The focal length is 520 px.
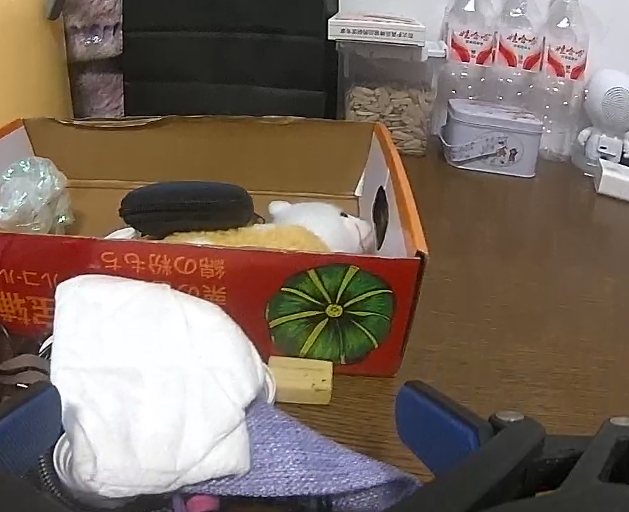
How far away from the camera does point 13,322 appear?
0.254 metres

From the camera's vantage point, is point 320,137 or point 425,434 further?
point 320,137

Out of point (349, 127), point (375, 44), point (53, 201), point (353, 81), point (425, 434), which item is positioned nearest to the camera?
point (425, 434)

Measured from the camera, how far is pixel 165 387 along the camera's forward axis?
17.4 cm

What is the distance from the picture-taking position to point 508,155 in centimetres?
54.0

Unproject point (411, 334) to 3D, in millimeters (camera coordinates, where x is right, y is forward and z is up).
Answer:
(56, 295, -44)

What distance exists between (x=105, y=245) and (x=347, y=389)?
0.441ft

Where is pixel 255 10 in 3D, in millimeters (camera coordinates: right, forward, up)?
(-58, 536, 271)

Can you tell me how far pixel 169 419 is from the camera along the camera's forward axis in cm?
16.5

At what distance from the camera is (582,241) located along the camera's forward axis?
41.9 centimetres

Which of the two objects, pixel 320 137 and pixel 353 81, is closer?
pixel 320 137

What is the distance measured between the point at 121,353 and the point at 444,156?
48.6 cm

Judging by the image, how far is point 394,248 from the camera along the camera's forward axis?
0.914ft

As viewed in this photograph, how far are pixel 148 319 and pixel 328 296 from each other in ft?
0.266

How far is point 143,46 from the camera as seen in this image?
0.578 m

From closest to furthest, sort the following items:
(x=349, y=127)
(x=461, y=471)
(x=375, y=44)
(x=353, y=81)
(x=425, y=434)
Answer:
1. (x=461, y=471)
2. (x=425, y=434)
3. (x=349, y=127)
4. (x=375, y=44)
5. (x=353, y=81)

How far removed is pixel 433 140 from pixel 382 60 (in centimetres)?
13.1

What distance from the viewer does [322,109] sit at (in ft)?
1.872

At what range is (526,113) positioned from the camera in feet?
1.802

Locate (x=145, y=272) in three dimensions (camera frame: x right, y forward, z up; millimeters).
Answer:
(-76, 231, -8)

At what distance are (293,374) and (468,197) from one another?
0.306m

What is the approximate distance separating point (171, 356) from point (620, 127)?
0.612 metres

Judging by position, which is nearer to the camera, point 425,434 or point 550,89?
point 425,434
